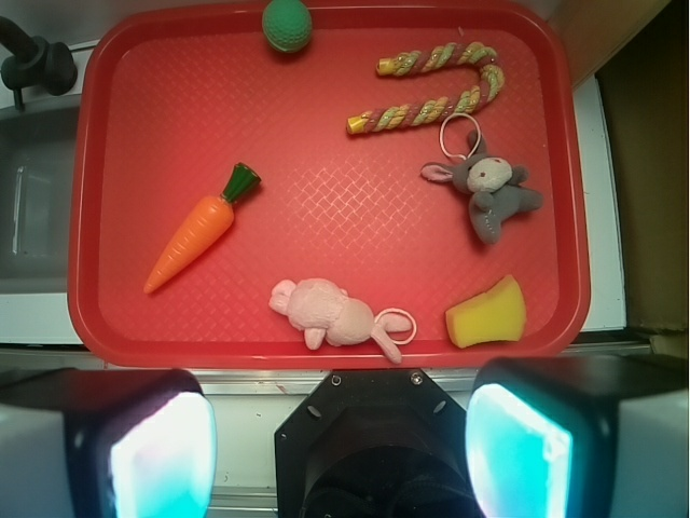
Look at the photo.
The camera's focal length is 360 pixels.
* **pixel (60, 232) vs pixel (680, 200) farther:** pixel (60, 232)
* **the carrot at (193, 236) distance to camera:** 29.4 cm
* **lens-to-pixel (169, 319) distance:** 30.7 cm
* **depth reading for pixel (432, 136):** 31.4 cm
* **distance from camera to pixel (124, 240):** 31.4 cm
* **distance from camera to pixel (671, 166):** 25.0 cm
